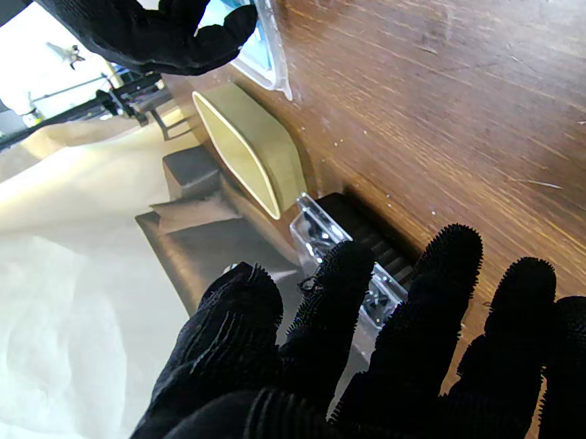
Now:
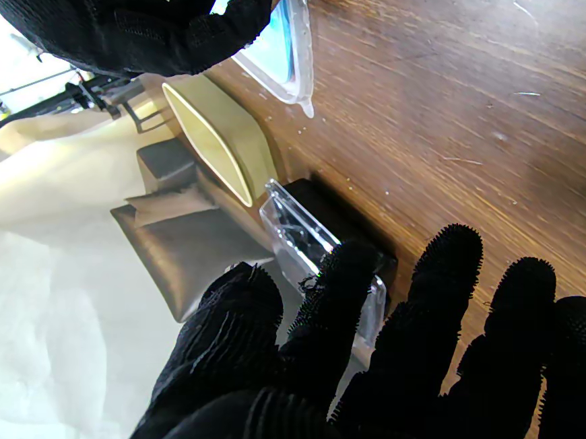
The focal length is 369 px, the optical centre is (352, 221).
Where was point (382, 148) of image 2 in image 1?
[433, 164]
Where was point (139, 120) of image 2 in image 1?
[166, 128]
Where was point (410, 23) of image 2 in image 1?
[485, 24]
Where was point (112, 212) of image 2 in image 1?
[137, 219]
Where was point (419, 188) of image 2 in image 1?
[474, 210]
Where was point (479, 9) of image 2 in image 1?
[583, 6]
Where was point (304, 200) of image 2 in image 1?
[335, 215]
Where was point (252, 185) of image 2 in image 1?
[281, 197]
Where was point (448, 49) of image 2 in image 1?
[533, 54]
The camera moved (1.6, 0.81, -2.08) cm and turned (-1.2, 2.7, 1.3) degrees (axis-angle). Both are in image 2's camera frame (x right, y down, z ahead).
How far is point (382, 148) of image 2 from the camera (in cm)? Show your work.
In image 1: (433, 164)
Lens distortion: small
With the camera's turn undone = (433, 164) rotated by (1.2, -2.7, -1.3) degrees = (414, 155)
Disparity in x = 414 - 382 = 32 px
Pixels from centre = 414 - 352 = 62 px
Depth = (focal length * move right - pixels from centre * move ahead) / disparity = (369 * 1.6 - 62 * (-2.08)) / 32 = (590.4 - (-128.96)) / 32 = 719.36 / 32 = 22.5 cm
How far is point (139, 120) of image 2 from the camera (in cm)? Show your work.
In image 1: (166, 128)
Lens distortion: small
With the camera's turn undone = (166, 128) rotated by (1.2, -2.7, -1.3) degrees = (140, 122)
Disparity in y = 122 - 120 = 2 px, too small to triangulate
Depth by eye ~ 93.7 cm
